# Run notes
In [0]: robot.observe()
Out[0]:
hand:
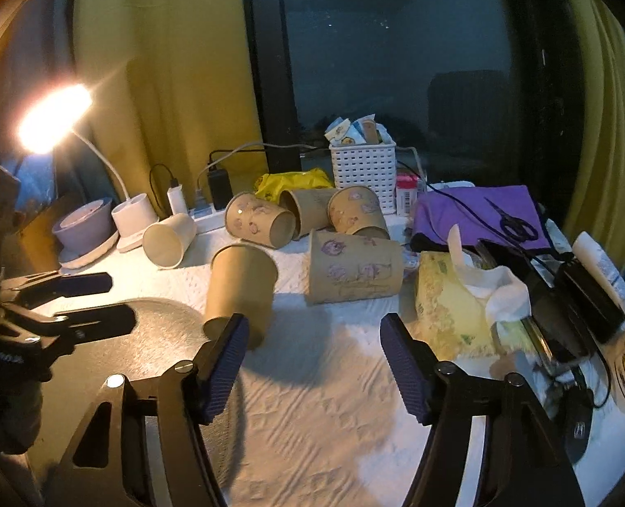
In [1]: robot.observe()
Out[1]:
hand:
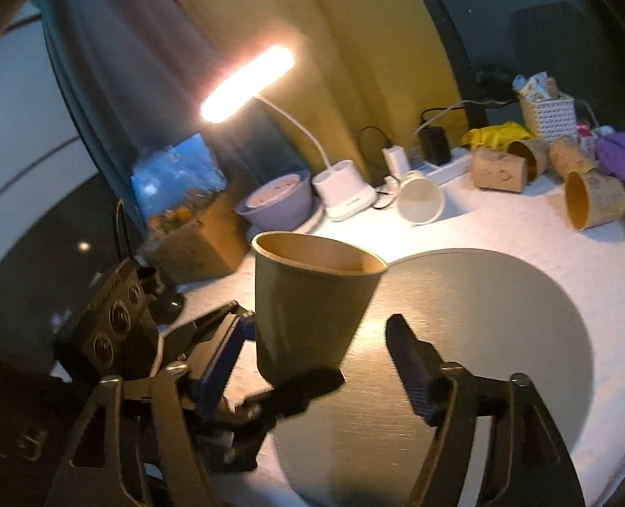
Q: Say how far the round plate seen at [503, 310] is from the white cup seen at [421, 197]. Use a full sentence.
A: From the round plate seen at [503, 310] to the white cup seen at [421, 197] it is 20.8 cm.
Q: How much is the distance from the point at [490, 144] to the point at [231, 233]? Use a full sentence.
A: The vector from the point at [490, 144] to the point at [231, 233] has a length of 52.6 cm.
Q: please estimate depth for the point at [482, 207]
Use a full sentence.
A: The distance between the camera and the point at [482, 207] comes out to 30.7 cm.
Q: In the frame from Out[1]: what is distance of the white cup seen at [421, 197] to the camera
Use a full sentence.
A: The image puts the white cup seen at [421, 197] at a depth of 34.1 cm.
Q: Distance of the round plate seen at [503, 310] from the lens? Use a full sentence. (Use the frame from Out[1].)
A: Along the camera's viewing axis, the round plate seen at [503, 310] is 18.5 cm out.
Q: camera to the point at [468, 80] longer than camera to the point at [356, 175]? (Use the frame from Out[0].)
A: Yes.
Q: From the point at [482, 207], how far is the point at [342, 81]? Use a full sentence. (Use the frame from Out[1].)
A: The distance from the point at [482, 207] to the point at [342, 81] is 32.6 cm.
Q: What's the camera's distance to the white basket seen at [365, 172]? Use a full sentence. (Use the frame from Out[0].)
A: Measured from the camera, the white basket seen at [365, 172] is 36.1 cm away.
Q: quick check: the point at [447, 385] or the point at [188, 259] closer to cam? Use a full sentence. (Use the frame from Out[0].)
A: Of the point at [447, 385] and the point at [188, 259], the shallower in depth is the point at [447, 385].
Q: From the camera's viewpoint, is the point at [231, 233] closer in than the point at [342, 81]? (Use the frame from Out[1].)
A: No.
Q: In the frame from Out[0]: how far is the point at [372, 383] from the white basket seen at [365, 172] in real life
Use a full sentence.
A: The estimated distance from the point at [372, 383] to the white basket seen at [365, 172] is 29.4 cm.
